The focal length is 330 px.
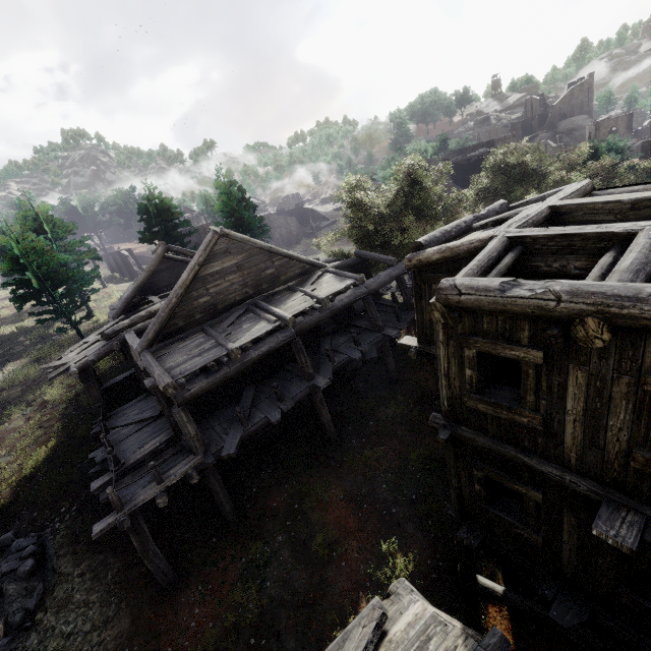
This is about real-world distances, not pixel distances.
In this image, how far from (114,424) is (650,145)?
5934 centimetres

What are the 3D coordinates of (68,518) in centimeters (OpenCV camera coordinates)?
(-1009, 757, 1279)

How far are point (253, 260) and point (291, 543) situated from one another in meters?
10.3

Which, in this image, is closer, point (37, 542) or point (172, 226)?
point (37, 542)

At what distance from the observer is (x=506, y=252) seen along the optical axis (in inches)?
248

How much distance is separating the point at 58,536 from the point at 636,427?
1752cm

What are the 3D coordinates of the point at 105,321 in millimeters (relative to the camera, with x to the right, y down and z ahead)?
(-21777, -352, 32188)

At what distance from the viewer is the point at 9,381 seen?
2253 cm

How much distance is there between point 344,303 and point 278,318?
2.97 meters

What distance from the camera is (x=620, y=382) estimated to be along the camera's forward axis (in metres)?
4.00

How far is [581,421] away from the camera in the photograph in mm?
4562

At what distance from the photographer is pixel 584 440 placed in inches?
182

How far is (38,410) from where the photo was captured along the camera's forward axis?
63.8ft

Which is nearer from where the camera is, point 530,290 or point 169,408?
point 530,290

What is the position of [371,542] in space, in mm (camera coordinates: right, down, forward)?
(1471, 6901, 10344)

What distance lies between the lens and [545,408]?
4.91 metres

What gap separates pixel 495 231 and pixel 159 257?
18.6m

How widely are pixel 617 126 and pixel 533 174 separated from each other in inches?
2693

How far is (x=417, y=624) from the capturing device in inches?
191

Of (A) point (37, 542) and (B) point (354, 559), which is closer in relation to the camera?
(B) point (354, 559)

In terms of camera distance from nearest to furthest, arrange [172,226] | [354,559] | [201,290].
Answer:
[354,559]
[201,290]
[172,226]

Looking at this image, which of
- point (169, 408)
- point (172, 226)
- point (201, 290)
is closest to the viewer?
point (169, 408)

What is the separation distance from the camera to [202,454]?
402 inches
